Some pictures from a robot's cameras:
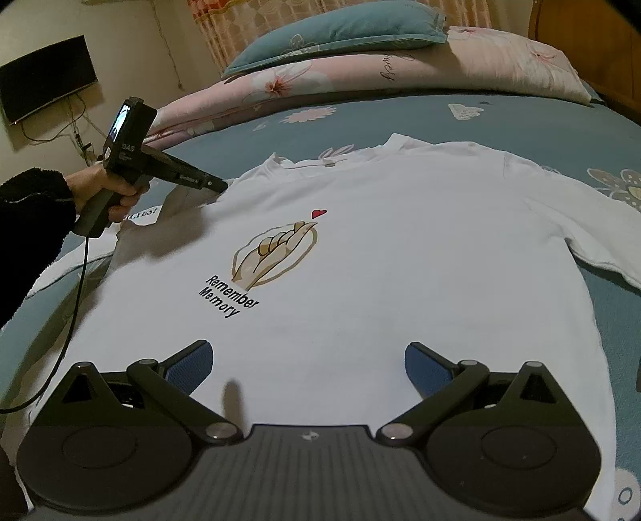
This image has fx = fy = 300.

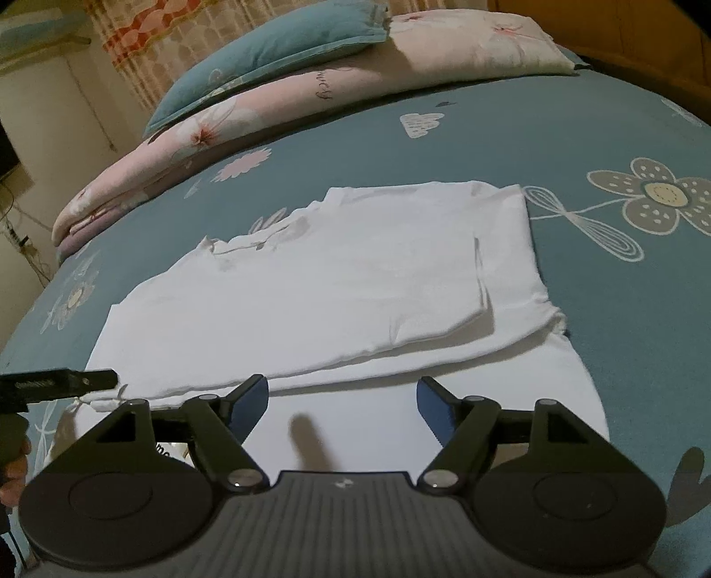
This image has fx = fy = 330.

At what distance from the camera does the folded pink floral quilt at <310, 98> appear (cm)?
61.1 cm
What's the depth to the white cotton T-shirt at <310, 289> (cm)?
23.6 cm
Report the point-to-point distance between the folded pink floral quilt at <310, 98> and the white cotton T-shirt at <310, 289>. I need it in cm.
57.7 cm
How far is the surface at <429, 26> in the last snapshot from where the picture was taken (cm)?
53.2 cm
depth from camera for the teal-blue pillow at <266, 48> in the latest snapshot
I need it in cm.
56.5 cm
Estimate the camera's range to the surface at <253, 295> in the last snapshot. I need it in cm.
26.2 cm
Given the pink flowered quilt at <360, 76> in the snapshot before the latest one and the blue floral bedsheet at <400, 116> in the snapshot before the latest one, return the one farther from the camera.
the pink flowered quilt
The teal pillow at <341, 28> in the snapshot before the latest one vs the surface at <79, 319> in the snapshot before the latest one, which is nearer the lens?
the surface at <79, 319> in the snapshot before the latest one
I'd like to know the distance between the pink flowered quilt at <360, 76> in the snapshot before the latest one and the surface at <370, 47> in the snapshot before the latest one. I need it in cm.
9.5 cm
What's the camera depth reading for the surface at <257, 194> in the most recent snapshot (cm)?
45.6 cm
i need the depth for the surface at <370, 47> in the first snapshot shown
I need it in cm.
61.0 cm
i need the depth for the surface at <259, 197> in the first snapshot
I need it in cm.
32.3 cm
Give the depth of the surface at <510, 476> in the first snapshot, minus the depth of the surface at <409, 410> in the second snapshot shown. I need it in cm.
-11.6 cm
